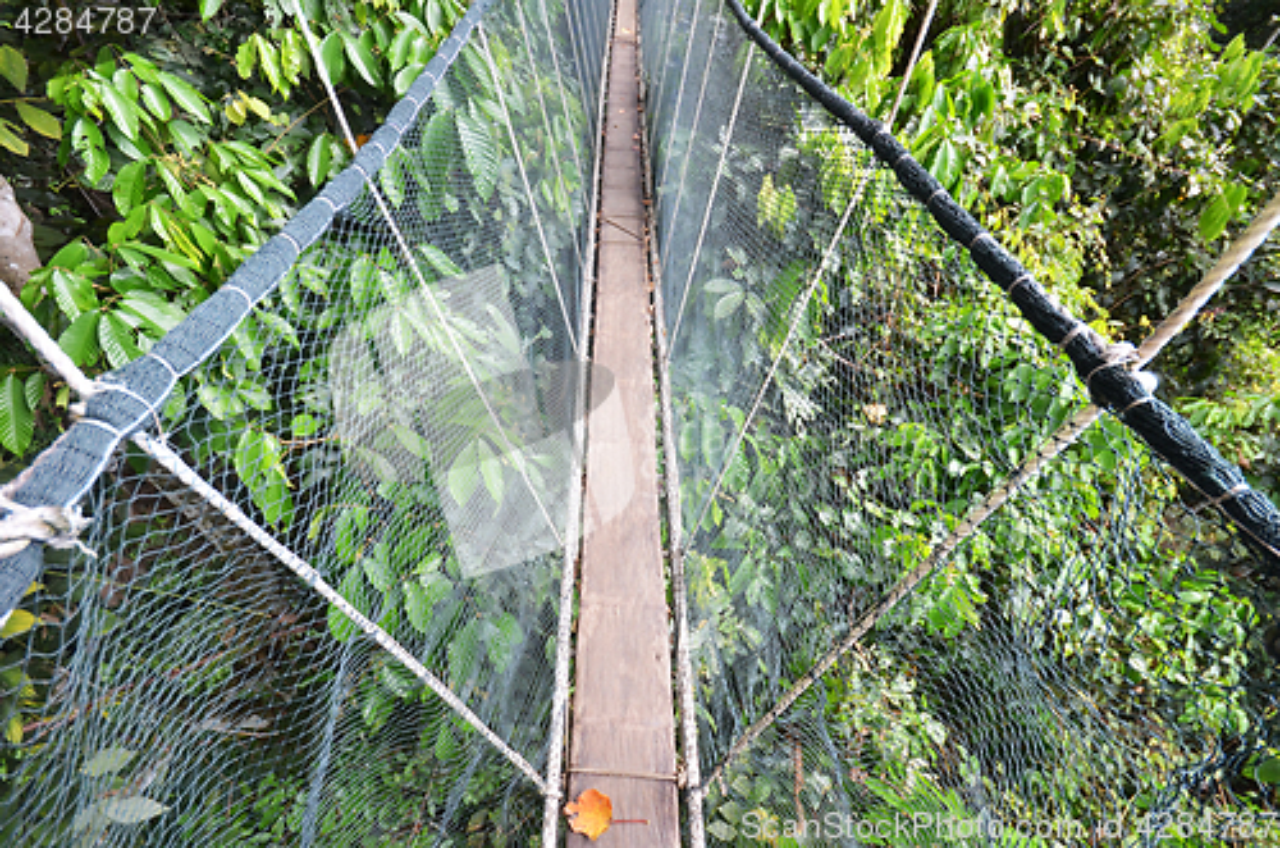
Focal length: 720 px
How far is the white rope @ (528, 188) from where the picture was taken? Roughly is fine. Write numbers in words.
two hundred forty-nine centimetres
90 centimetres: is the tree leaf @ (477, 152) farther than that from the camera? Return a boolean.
true
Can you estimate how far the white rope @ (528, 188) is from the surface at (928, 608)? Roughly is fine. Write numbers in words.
one hundred eighty-three centimetres
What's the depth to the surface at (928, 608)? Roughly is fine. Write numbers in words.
one hundred eighty-five centimetres
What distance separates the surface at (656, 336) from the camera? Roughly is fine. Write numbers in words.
three hundred forty-one centimetres
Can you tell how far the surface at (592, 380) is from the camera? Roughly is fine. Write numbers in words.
three hundred seventeen centimetres
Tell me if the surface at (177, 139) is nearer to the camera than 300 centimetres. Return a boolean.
true
